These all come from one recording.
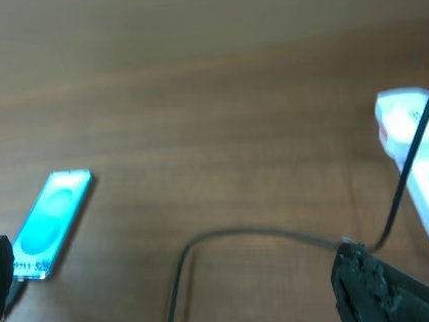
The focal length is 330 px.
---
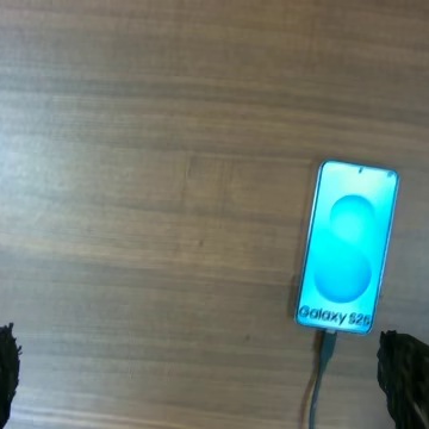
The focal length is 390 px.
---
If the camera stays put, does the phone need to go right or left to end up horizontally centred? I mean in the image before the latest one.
right
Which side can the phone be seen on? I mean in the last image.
right
